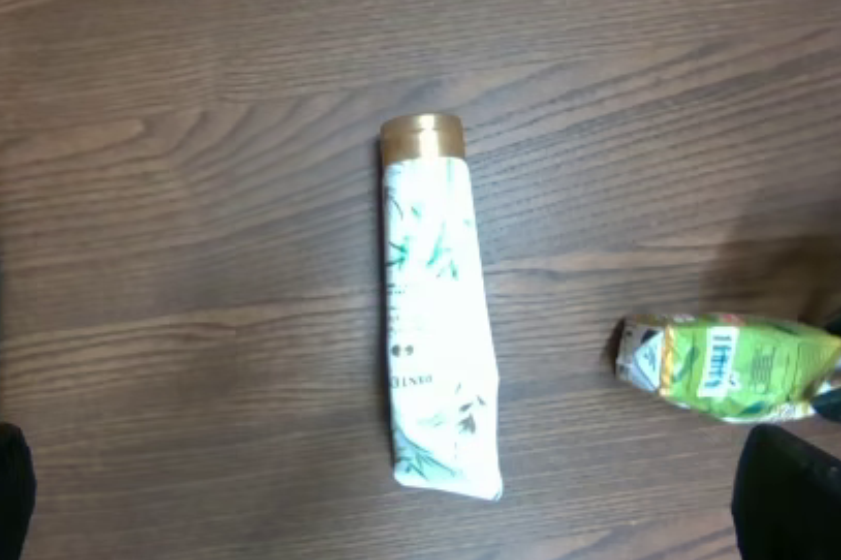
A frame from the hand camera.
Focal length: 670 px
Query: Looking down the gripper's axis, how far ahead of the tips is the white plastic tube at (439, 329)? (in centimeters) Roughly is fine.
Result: About 22 centimeters
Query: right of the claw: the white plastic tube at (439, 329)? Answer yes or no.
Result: Yes
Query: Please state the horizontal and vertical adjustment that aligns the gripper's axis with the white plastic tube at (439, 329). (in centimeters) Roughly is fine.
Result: Right: 4 centimeters, down: 13 centimeters
